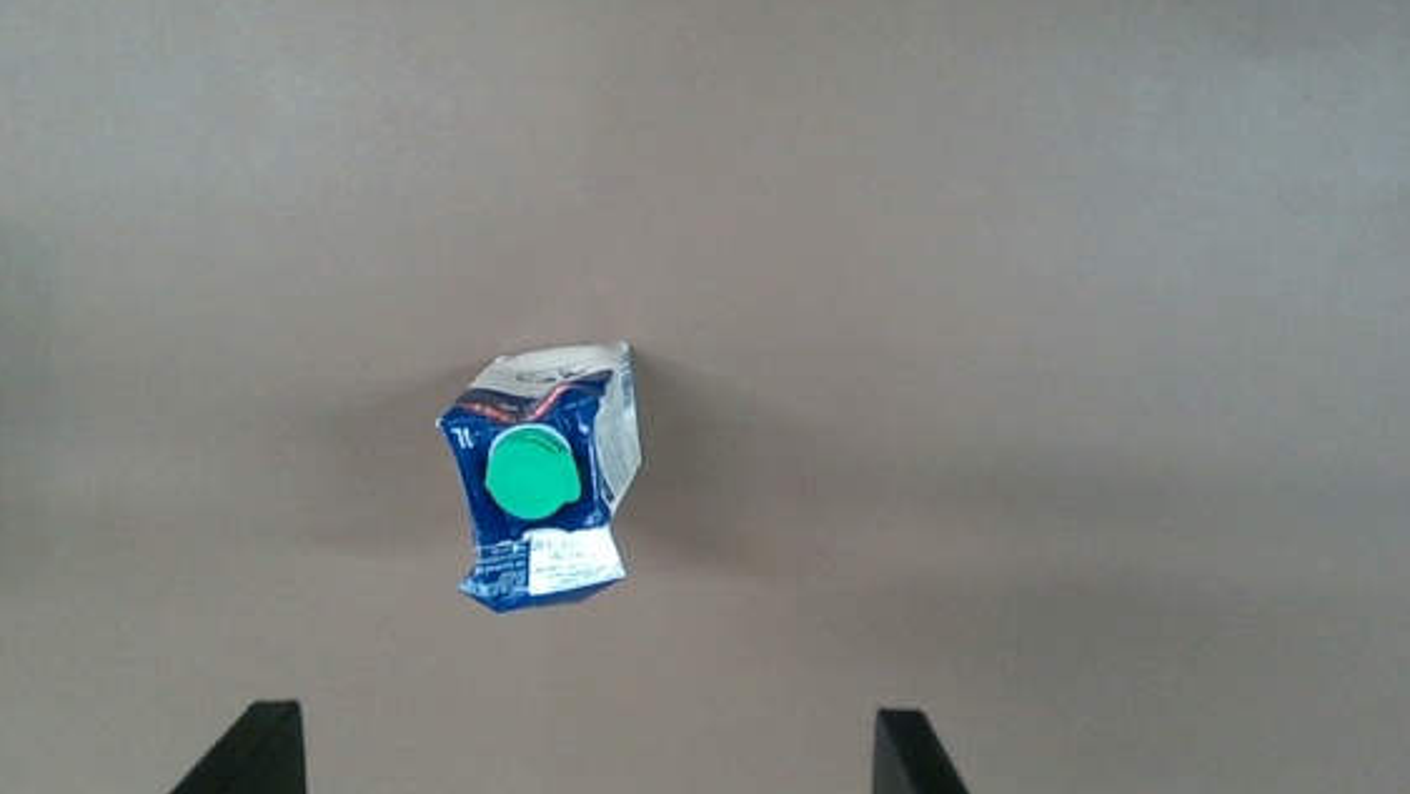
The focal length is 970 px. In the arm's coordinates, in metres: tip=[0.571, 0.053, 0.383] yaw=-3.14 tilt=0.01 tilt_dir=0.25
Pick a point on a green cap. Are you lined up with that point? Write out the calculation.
Green cap: pixel (532, 477)
Spot straight below the gripper: (643, 404)
Gap right in the image: about -0.036 m
Gap up in the image: about 0.004 m
Image right, in the arm's axes = (cos(yaw), sin(yaw)) = (cos(-3.14), sin(-3.14)) = (-1.000, -0.002)
Image up, in the arm's axes = (-sin(yaw), cos(yaw)) = (0.002, -1.000)
Move = gap right * image right + gap up * image up = -0.036 * (-1.000, -0.002) + 0.004 * (0.002, -1.000) = (0.036, -0.004) m
Target = tip + move = (0.571, 0.053) + (0.036, -0.004) = (0.607, 0.049) m
Length of the move = sqrt(0.036^2 + (-0.004)^2) = 0.036 m
Lined up (within 0.02 m)? 0.036 >= 0.02, so no
